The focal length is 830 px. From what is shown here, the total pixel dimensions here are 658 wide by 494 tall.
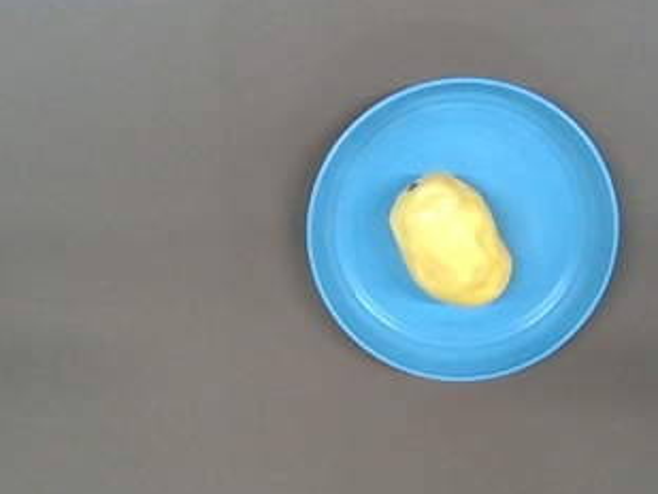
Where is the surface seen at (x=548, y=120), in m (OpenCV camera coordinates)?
(0.137, -0.079, 0.507)

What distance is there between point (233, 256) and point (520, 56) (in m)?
0.230

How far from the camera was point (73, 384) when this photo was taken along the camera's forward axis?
596 millimetres

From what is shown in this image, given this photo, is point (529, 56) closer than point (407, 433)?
Yes

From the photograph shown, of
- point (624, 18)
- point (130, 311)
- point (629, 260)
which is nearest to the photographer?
point (624, 18)

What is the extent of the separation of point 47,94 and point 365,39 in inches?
8.27

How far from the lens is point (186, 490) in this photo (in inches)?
23.94

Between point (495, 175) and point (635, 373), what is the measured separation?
0.564ft

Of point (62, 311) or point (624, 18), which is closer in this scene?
point (624, 18)

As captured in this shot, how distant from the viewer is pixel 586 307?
0.526 metres

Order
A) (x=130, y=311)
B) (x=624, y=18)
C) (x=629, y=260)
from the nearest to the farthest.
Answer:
(x=624, y=18) < (x=629, y=260) < (x=130, y=311)

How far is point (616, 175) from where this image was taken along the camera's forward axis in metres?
0.526

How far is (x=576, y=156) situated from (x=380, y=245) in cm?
13.8

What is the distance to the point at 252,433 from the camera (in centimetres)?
59.2

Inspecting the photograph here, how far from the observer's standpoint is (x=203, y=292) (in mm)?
571

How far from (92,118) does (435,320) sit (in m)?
0.263

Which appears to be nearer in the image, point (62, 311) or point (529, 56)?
point (529, 56)

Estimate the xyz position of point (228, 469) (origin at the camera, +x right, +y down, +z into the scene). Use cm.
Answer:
(-7.2, 16.1, 60.1)

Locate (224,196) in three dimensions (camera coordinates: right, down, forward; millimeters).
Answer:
(-69, -33, 553)

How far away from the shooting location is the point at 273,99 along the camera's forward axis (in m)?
0.535

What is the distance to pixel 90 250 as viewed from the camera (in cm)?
57.0

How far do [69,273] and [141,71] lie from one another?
0.148m

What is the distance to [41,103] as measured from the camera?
0.550 m
